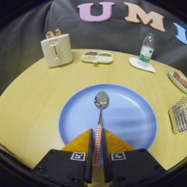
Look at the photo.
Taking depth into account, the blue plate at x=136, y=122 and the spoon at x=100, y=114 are nine centimetres apart.
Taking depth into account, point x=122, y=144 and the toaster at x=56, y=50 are forty centimetres apart.
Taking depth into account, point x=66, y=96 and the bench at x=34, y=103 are eleven centimetres apart.
